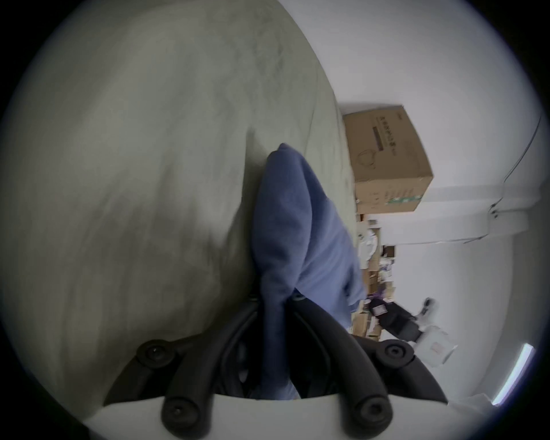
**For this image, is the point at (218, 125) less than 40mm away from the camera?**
no

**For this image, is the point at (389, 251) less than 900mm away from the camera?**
no

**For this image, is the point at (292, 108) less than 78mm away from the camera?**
no

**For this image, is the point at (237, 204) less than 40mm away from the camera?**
no

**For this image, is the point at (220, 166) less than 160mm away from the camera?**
yes

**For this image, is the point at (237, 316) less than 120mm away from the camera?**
yes

